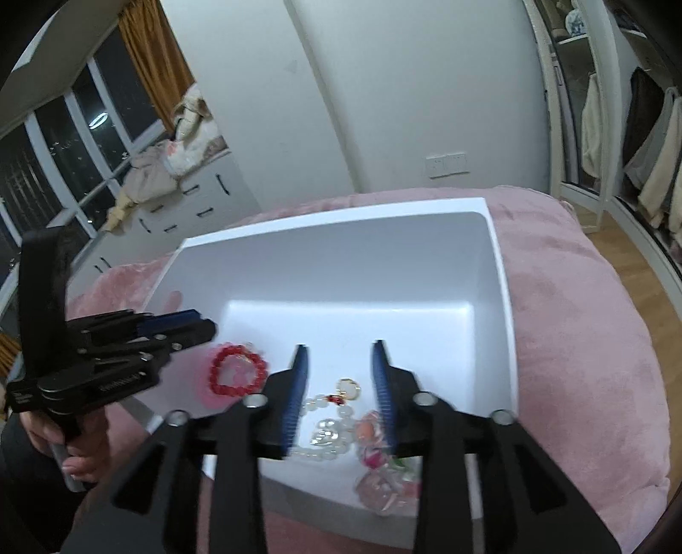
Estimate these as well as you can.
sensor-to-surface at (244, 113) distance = 69.4 cm
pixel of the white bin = (341, 222)
